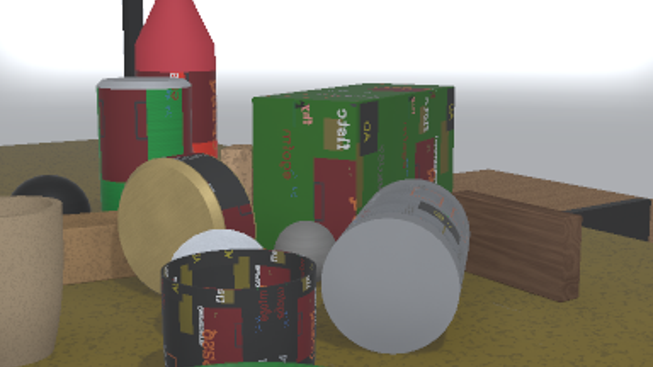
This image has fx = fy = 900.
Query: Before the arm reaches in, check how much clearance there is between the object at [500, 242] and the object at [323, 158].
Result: 0.058 meters
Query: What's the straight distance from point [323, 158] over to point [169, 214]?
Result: 0.130 meters
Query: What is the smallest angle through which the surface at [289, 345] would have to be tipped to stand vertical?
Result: 1 deg
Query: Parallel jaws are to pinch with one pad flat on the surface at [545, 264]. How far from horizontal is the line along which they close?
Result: 0 deg
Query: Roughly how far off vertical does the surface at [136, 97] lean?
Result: 1 deg
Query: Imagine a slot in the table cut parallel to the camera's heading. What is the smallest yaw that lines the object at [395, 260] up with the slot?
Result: 11 deg
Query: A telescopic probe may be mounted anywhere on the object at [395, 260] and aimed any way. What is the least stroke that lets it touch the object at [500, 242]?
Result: 0.004 meters
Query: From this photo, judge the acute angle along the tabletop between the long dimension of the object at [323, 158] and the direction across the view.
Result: 62 deg
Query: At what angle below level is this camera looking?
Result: 10 deg
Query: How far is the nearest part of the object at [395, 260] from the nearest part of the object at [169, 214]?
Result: 0.054 meters
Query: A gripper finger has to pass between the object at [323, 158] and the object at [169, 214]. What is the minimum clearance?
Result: 0.086 meters
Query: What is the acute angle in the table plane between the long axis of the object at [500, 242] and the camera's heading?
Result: 33 deg
